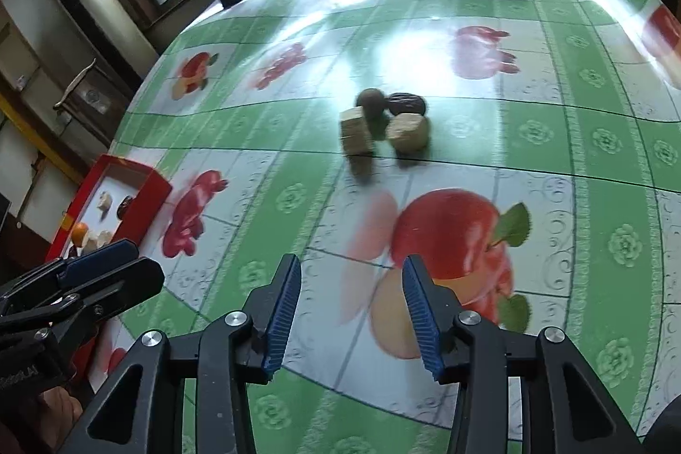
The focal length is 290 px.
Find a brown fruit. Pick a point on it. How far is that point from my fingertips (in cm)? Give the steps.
Where the fingertips would meet: pixel (349, 270), depth ~ 12.9 cm
Brown fruit: pixel (401, 101), depth ~ 18.6 cm
Forward = object depth - fingertip depth = 18.6 - 12.9 = 5.7 cm
Right of the fingertips ~ 3.5 cm
Down from the fingertips ~ -9.5 cm
Total distance = sqrt(forward**2 + right**2 + down**2) = sqrt(5.7**2 + 3.5**2 + (-9.5)**2) = 11.6 cm
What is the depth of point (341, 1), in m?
0.377
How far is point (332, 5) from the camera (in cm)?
37.7
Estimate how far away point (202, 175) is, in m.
0.254
